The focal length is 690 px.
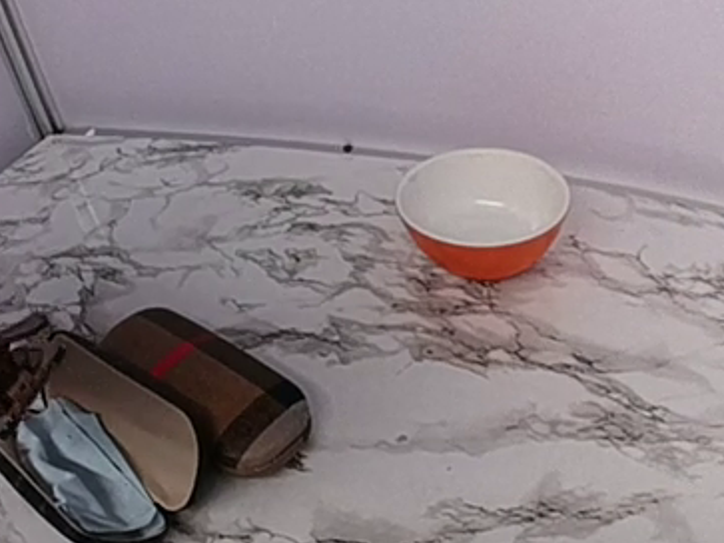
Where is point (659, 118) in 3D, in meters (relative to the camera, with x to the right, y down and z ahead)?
(0.243, -0.126, 0.520)

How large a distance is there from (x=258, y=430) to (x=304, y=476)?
0.039 meters

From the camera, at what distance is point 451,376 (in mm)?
407

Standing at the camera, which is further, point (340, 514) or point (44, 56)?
point (44, 56)

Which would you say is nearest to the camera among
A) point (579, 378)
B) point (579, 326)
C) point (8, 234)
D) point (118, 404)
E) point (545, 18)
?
point (118, 404)

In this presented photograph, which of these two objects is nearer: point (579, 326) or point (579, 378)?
point (579, 378)

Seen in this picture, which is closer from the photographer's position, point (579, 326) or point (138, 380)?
point (138, 380)

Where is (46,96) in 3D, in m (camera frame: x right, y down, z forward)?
(-0.407, -0.239, 0.823)

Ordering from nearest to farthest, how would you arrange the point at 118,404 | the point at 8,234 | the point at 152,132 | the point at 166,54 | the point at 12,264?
the point at 118,404 → the point at 12,264 → the point at 8,234 → the point at 166,54 → the point at 152,132

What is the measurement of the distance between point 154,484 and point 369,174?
1.132 feet

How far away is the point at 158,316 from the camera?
0.428 meters

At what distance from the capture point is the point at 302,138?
2.291 feet

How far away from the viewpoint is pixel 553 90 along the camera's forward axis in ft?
1.807

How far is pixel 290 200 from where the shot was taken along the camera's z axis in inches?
23.04

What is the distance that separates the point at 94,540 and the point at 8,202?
1.659 feet

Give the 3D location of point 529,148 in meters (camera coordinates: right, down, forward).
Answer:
(0.149, -0.109, 0.594)

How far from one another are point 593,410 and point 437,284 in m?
0.146

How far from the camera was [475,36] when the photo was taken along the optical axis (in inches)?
21.74

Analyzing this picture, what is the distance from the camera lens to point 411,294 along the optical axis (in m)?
0.470

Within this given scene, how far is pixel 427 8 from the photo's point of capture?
0.555 meters

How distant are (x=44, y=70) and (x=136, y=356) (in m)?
0.576

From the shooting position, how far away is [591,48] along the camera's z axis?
0.514 m

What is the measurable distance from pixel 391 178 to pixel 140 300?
234 mm
